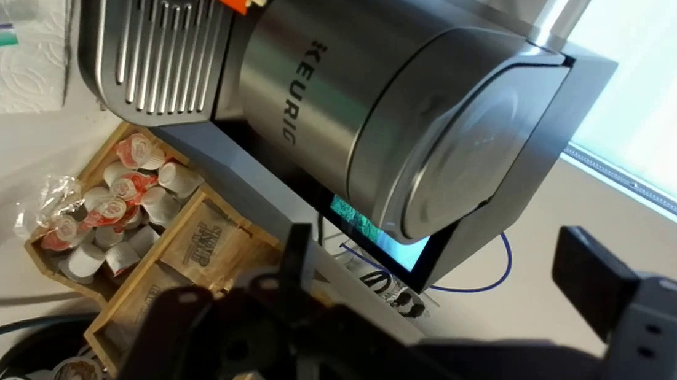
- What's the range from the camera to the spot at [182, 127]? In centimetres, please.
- about 51.1 cm
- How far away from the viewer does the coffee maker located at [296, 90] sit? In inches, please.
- about 9.2 in
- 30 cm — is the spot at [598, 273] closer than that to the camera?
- yes
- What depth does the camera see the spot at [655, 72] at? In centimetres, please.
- about 77.0 cm
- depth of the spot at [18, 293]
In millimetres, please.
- about 468 mm
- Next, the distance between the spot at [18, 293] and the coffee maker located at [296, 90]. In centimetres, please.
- about 41.5 cm
